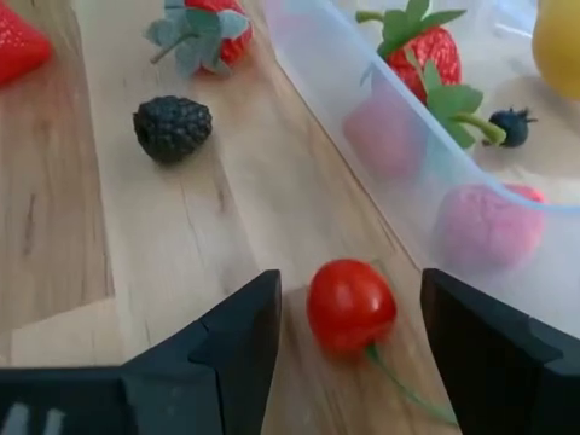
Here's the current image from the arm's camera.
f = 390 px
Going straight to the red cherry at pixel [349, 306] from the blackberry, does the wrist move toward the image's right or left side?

right

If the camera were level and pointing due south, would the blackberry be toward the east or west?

east

